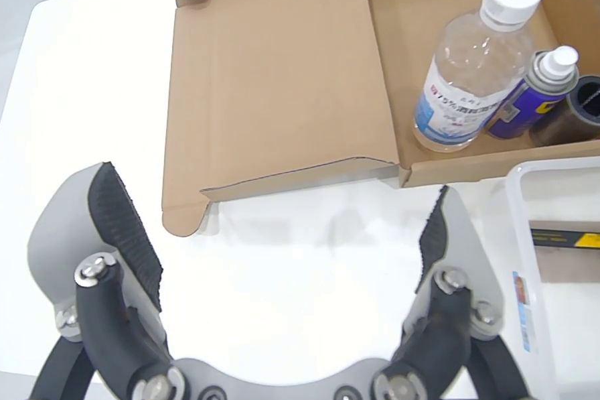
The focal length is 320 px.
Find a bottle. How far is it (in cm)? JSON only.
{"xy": [485, 49], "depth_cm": 21.1}
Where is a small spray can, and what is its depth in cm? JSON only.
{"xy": [553, 74], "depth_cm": 24.2}
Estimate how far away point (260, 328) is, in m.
0.331
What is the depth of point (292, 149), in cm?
33.7
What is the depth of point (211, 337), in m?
0.338
